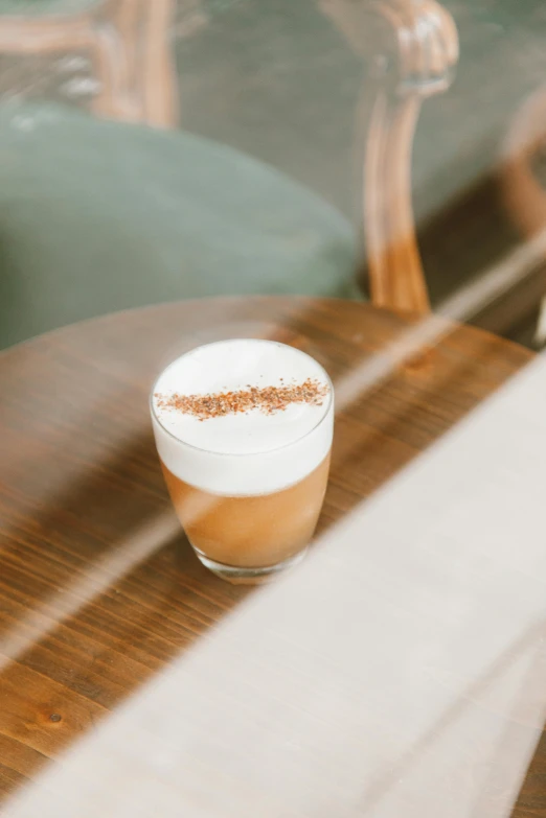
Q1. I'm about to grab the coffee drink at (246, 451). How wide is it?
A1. 7.7 centimetres, roughly.

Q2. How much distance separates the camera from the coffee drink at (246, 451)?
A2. 59.5 centimetres from the camera.

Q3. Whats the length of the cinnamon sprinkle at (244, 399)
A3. I'd put the cinnamon sprinkle at (244, 399) at 7.7 centimetres.

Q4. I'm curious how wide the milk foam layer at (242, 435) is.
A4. Around 8.0 centimetres across.

